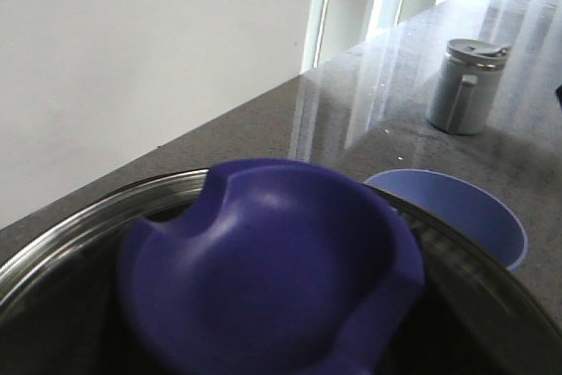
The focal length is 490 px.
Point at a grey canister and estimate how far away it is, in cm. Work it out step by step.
Pixel: (473, 66)
Edge pixels: (452, 134), (480, 40)
Size in pixels = √((480 - 452)² + (134 - 40)²) = 98 px
Real size ≈ 14.7 cm
Distance = focal length × real size / size in pixels = 490 × 14.7 / 98 = 73.5 cm
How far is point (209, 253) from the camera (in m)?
0.09
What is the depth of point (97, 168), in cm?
54.5
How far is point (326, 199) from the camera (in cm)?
10.2
